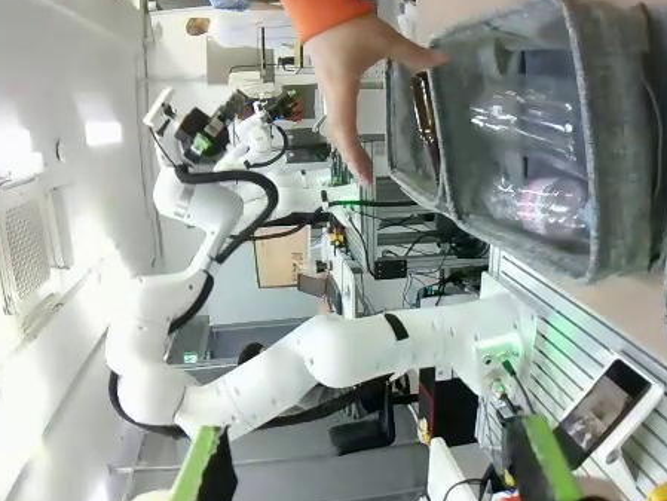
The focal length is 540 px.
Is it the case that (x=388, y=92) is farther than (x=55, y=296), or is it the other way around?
(x=55, y=296)

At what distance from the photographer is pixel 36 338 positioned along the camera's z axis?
2.73 m

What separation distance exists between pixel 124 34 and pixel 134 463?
3.96m

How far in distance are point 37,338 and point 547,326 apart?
286.7cm

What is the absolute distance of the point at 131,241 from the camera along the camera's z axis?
190.08 inches

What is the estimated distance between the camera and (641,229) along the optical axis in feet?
1.13

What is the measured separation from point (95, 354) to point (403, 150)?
3515 millimetres

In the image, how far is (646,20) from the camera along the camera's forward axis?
333mm

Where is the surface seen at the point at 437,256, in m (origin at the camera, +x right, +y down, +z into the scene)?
(0.479, 0.026, 2.429)

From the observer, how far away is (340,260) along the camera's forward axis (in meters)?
2.67

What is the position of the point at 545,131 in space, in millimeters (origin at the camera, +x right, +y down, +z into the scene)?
(228, -131, 535)

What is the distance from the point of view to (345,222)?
2.40 metres

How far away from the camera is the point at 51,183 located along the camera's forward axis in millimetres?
3134

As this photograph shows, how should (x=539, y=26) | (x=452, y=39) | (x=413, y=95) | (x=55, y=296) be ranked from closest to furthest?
(x=539, y=26)
(x=452, y=39)
(x=413, y=95)
(x=55, y=296)

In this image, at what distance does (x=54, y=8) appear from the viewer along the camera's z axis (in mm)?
3058

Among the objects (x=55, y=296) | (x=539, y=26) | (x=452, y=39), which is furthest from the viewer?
(x=55, y=296)

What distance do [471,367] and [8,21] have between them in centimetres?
303.8

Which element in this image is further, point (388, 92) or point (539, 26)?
point (388, 92)

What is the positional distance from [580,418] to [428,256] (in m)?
1.84

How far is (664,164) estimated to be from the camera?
0.34 m

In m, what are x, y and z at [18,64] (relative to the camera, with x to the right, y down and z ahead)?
(-1.865, -1.109, 2.640)

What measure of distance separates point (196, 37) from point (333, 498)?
15.469 feet

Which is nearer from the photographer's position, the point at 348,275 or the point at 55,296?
the point at 348,275
